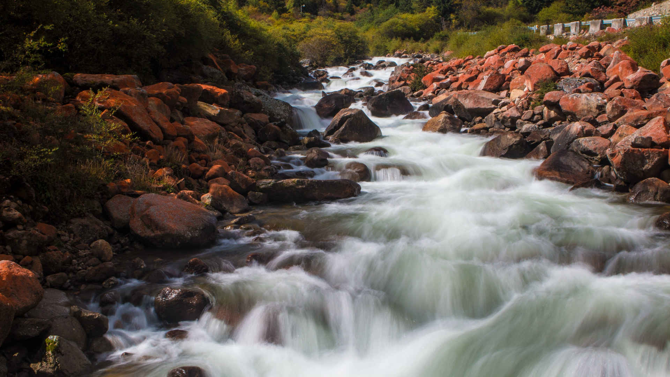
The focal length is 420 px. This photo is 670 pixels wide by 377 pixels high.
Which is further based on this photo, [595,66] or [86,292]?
[595,66]

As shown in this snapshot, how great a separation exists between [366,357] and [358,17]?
66925 mm

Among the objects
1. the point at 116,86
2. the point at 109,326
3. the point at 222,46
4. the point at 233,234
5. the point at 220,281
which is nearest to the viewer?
the point at 109,326

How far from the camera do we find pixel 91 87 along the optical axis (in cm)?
908

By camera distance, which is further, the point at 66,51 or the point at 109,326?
the point at 66,51

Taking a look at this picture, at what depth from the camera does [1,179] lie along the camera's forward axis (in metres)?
5.58

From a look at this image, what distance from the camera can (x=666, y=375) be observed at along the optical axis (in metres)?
4.17

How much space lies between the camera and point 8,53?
8.09 meters

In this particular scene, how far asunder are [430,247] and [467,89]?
14070mm

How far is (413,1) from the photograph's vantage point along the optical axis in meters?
56.5

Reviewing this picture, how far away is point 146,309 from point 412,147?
10.7m

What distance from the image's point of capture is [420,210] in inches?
348

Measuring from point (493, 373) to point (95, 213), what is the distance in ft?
20.3

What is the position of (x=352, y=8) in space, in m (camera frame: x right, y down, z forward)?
(3.05, -31.23, 72.00)

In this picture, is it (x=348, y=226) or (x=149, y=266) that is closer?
(x=149, y=266)

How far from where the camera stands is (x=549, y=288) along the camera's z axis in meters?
5.86

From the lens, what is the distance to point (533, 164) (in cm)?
1131

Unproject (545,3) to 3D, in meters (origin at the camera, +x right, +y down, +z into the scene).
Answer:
(20.46, -18.01, 40.44)

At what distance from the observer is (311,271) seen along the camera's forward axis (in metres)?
6.41

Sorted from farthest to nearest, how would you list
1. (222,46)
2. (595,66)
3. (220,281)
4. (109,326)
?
1. (222,46)
2. (595,66)
3. (220,281)
4. (109,326)

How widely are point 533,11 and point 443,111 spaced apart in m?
32.9

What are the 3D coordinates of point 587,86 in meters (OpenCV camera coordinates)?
(8.08, -3.28, 13.32)

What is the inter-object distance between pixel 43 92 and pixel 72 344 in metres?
5.39
